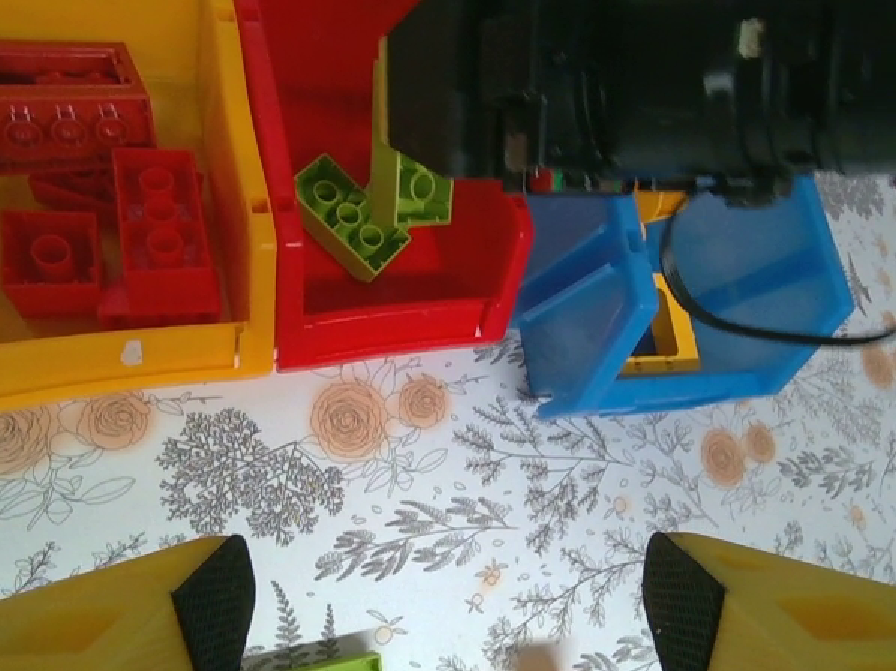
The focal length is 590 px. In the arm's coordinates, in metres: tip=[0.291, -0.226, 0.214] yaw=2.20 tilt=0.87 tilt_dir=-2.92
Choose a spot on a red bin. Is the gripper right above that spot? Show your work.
Red bin: at (387, 310)
Going straight down, the gripper lands at: (261, 554)
Gap right in the picture ≈ 0.040 m
Gap up in the picture ≈ 0.107 m
Picture right, in the arm's axes = (cos(yaw), sin(yaw)) = (cos(2.20), sin(2.20)) = (-0.589, 0.808)
Picture up, in the arm's axes = (-sin(yaw), cos(yaw)) = (-0.808, -0.589)
Move = gap right × picture right + gap up × picture up = 0.040 × (-0.589, 0.808) + 0.107 × (-0.808, -0.589) = (-0.110, -0.031) m
New position = tip + move = (0.291, -0.226) + (-0.110, -0.031) = (0.181, -0.257) m
Length of the move = √((-0.110)² + (-0.031)²) = 0.114 m
Lined up (within 0.02 m)? 0.114 ≥ 0.02, so no
